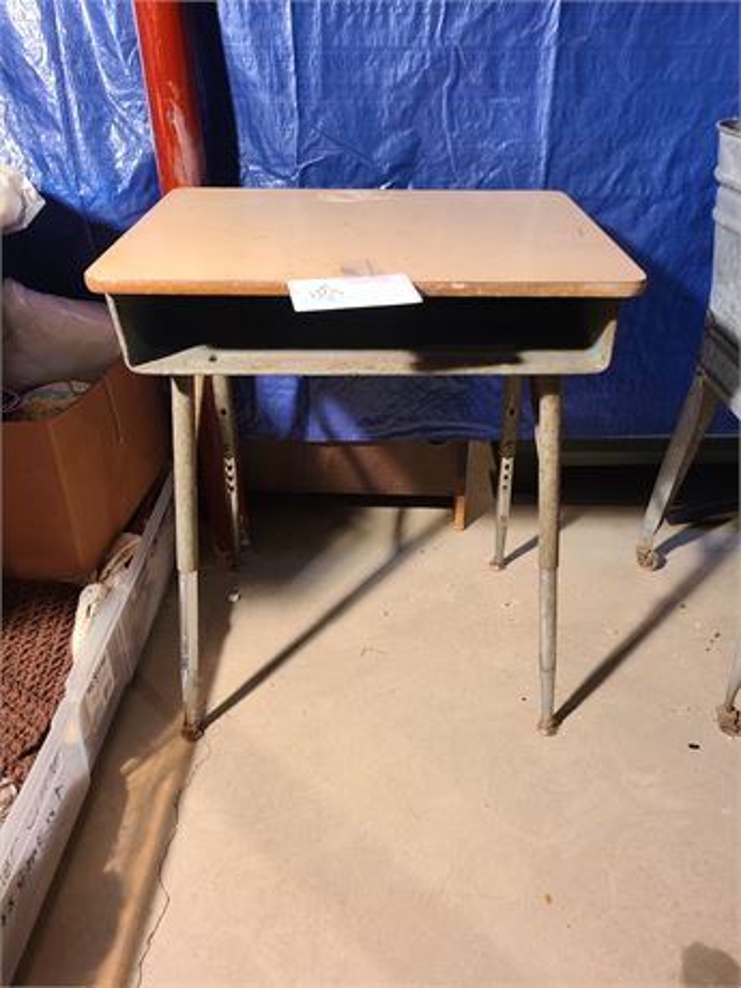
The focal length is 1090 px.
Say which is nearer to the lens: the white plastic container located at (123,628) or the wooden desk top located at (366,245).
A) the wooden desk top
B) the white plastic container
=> A
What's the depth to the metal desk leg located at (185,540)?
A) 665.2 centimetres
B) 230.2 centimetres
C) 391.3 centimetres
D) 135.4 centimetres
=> D
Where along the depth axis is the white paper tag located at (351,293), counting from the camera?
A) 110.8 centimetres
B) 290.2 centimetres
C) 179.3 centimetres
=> A
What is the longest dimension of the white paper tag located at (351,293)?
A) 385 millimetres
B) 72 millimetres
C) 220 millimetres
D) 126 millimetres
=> D
